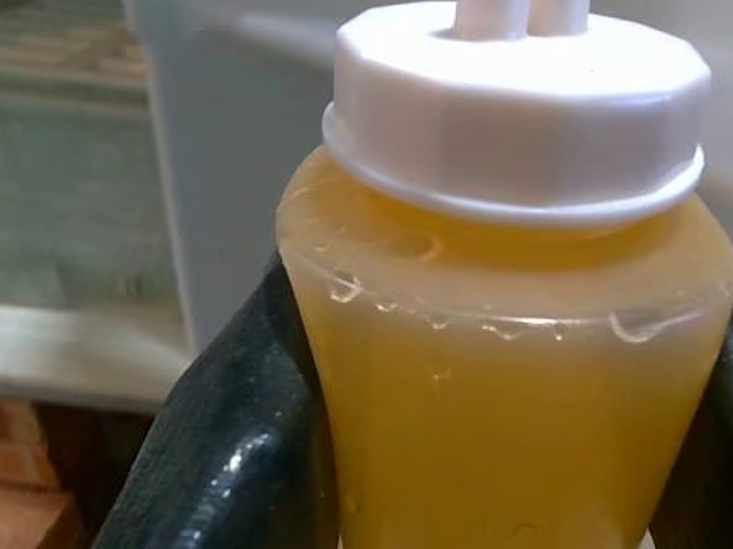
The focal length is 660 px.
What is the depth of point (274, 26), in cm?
21.3
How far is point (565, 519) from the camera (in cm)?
6.2
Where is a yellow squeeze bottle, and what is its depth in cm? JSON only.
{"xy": [514, 276], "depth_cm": 5.8}
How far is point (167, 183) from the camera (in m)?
0.274
